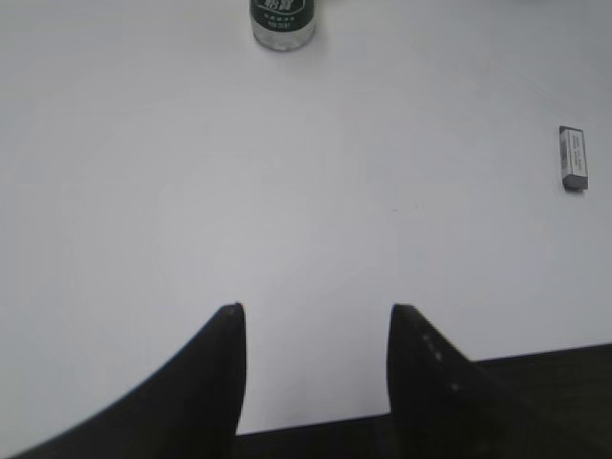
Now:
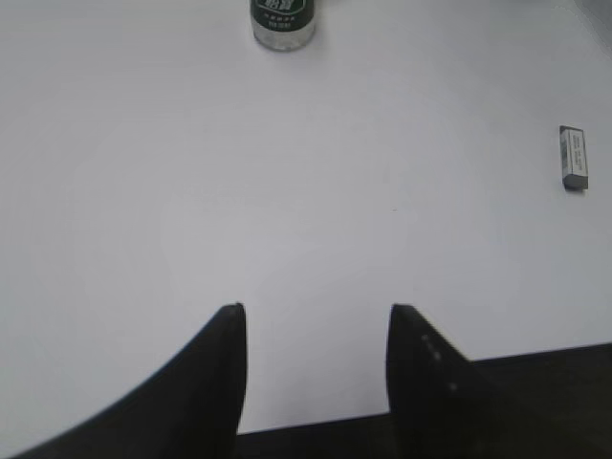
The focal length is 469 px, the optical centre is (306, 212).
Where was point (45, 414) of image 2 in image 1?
[44, 415]
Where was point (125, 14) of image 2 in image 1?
[125, 14]
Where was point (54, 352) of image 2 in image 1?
[53, 353]
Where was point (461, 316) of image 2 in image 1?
[461, 317]
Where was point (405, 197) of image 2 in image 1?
[405, 197]
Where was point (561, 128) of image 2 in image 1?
[561, 128]
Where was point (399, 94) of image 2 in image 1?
[399, 94]
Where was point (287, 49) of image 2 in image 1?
[287, 49]
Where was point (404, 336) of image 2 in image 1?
on the gripper
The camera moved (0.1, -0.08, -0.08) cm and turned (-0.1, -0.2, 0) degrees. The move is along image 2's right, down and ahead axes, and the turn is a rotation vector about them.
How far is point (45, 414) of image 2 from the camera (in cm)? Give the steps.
In image 1: (44, 415)
Lens distortion: small
With the camera's turn undone = (44, 415) rotated by (0.1, 0.2, 0) degrees = (46, 414)
Disparity in x = 46 − 45 = 1 px, too small to triangulate
Depth by eye ≈ 29.1 cm
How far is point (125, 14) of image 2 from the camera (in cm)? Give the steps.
In image 1: (125, 14)
Lens distortion: small
With the camera's turn undone = (125, 14) rotated by (0.1, 0.2, 0) degrees = (127, 13)
Disparity in x = 127 − 125 = 2 px, too small to triangulate
Depth by eye ≈ 44.6 cm
